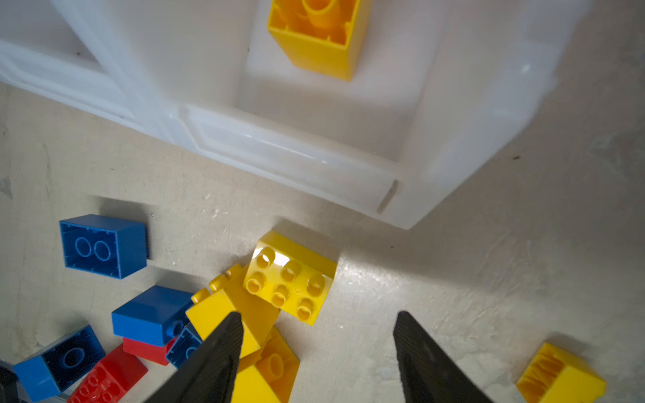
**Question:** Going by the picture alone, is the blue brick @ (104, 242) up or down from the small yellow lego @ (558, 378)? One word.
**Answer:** up

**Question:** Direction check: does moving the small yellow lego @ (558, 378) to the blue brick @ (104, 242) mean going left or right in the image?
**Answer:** left

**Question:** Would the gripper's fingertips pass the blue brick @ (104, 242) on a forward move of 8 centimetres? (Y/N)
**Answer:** Y

